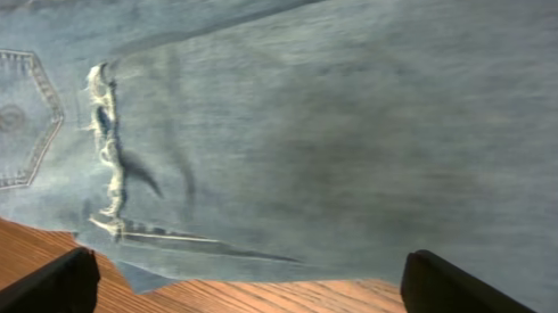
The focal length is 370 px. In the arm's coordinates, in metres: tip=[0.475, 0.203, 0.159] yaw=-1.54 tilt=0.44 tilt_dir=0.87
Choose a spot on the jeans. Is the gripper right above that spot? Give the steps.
Jeans: at (271, 124)
Spot straight below the gripper: (327, 158)
Error right in the picture ≈ -0.039 m
Error up in the picture ≈ 0.019 m
Picture right, in the arm's axes = (cos(yaw), sin(yaw)) = (cos(-1.54), sin(-1.54)) = (0.031, -1.000)
Picture up, in the arm's axes = (-sin(yaw), cos(yaw)) = (1.000, 0.031)
Move = error right · picture right + error up · picture up = -0.039 · (0.031, -1.000) + 0.019 · (1.000, 0.031) = (0.018, 0.040) m
New position = tip + move = (0.475, 0.203) + (0.018, 0.040) = (0.493, 0.243) m
Distance to move = √(0.018² + 0.040²) = 0.044 m
Lined up (within 0.02 m)? 0.044 ≥ 0.02, so no
